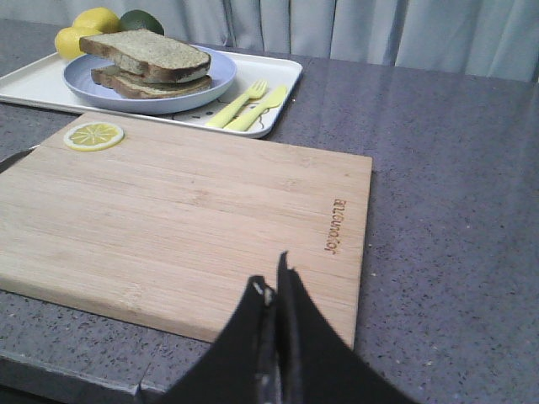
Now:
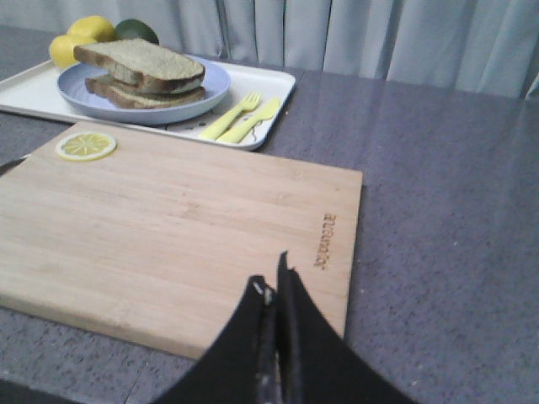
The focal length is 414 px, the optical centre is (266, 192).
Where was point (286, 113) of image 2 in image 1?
[293, 100]
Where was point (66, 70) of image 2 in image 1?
[73, 61]
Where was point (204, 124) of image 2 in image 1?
[211, 113]
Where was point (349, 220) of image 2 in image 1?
[359, 204]
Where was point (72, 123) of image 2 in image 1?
[79, 113]
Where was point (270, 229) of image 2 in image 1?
[280, 214]
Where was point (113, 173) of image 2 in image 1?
[121, 162]
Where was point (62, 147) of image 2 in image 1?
[70, 137]
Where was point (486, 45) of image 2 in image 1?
[496, 28]
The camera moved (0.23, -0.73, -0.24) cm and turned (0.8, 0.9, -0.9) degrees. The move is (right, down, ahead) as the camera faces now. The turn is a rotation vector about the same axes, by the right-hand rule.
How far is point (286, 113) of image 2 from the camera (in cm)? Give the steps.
In image 1: (293, 100)
Lens distortion: small
Corrected for the turn = (293, 100) rotated by (-0.8, -0.9, 0.9) degrees = (288, 107)
Parallax in y = 107 - 113 = -6 px, too small to triangulate
Depth by eye: about 59.8 cm
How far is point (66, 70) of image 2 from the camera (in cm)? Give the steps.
In image 1: (73, 61)
Lens distortion: small
Corrected for the turn = (73, 61) rotated by (-0.8, -0.9, 0.9) degrees = (68, 63)
Parallax in y = 63 - 70 = -7 px, too small to triangulate
Depth by eye: about 57.4 cm
